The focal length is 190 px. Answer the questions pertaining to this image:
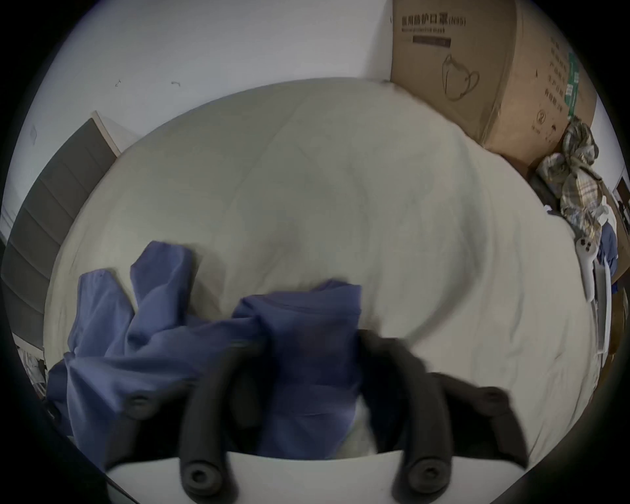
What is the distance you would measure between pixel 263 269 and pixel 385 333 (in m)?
0.095

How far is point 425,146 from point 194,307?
1.074 feet

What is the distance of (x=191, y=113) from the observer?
19.63 inches

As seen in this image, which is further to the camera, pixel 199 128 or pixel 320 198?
pixel 199 128

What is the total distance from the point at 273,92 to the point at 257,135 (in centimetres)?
35.5

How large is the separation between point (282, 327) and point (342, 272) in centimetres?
5.5

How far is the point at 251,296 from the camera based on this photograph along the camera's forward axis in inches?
4.73

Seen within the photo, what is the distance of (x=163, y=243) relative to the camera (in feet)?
0.494

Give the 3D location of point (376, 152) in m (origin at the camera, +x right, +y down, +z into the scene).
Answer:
(0.074, -0.121, 0.198)

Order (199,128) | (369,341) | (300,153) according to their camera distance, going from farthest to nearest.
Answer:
(199,128) → (300,153) → (369,341)

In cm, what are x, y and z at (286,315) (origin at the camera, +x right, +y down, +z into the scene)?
(-1.7, 3.8, 10.8)

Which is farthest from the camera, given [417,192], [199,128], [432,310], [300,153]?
[199,128]

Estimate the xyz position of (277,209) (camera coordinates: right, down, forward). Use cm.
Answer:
(-3.4, -3.8, 16.1)

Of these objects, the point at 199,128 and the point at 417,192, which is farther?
the point at 199,128

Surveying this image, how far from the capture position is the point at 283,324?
10.5 cm

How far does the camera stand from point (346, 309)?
0.361 feet

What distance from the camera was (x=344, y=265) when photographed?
13.0 centimetres

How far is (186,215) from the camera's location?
0.172 meters

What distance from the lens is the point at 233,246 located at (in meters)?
0.145

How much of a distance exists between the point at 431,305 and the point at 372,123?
0.912 feet

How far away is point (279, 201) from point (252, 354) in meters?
0.130

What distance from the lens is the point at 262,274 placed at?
13.1 cm

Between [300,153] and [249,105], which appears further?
[249,105]
